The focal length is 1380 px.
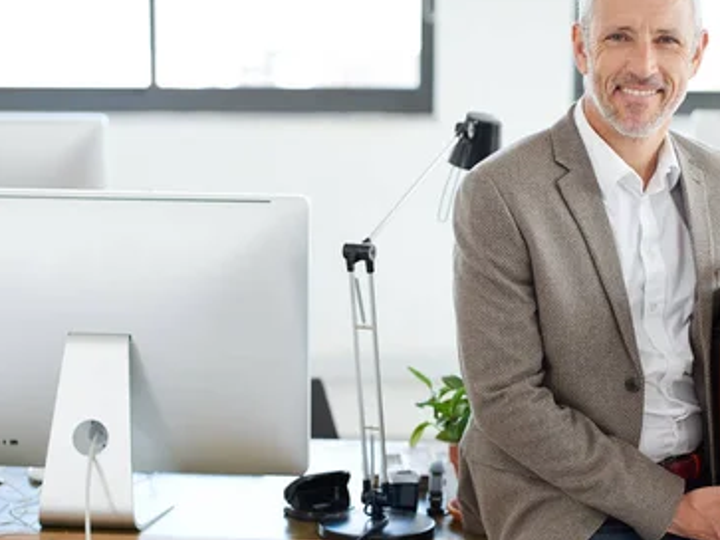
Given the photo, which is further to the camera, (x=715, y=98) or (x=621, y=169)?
(x=715, y=98)

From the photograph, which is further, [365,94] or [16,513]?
[365,94]

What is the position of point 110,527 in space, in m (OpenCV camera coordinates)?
(-0.35, 0.36, 1.96)

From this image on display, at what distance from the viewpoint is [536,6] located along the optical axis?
4.80 metres

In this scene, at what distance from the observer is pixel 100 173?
319 centimetres

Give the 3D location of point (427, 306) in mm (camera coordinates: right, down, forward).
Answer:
(241, 131, 4914)

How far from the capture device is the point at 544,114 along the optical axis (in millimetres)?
4814

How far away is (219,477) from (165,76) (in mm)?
3049

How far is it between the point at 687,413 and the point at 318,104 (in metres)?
3.21

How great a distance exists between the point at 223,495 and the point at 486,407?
0.52 meters

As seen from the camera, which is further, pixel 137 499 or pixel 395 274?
pixel 395 274

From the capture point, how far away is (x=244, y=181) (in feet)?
16.1

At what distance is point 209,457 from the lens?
1933 mm

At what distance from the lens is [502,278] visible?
1.82m

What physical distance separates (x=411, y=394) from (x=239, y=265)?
3102 millimetres

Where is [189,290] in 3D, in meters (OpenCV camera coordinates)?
(-0.23, 0.03, 1.89)

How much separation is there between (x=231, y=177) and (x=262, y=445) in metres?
3.07

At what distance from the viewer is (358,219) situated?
4.89 meters

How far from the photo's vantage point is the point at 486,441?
6.25 ft

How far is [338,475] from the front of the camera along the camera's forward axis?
6.74 feet

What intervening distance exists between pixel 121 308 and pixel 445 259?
3.02 m
